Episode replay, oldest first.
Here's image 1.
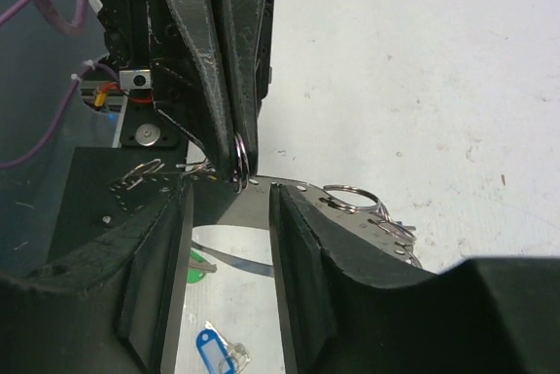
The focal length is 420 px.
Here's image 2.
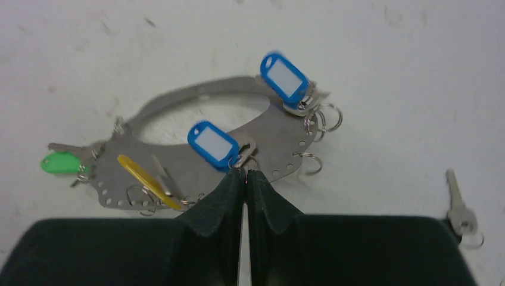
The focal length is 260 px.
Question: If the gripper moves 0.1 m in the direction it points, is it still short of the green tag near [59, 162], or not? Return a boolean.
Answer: false

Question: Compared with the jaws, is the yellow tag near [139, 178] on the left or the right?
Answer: left

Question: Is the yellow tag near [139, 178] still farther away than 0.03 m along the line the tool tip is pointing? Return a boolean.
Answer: false

